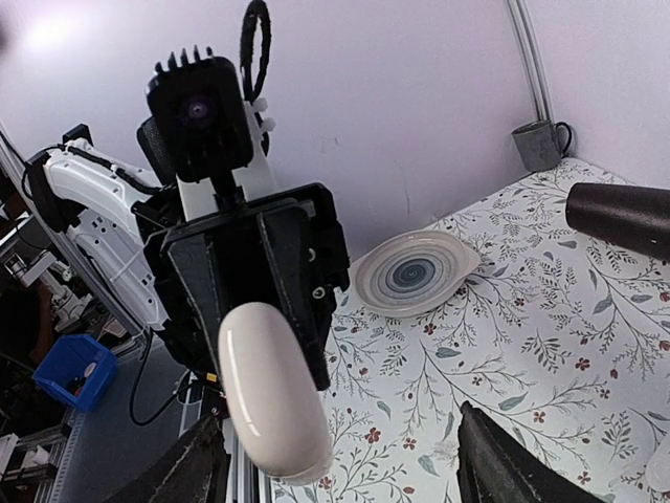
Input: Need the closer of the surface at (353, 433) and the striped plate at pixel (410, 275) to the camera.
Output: the surface at (353, 433)
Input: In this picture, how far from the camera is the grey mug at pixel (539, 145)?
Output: 610mm
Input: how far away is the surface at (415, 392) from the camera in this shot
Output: 392mm
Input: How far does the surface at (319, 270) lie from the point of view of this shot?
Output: 176mm
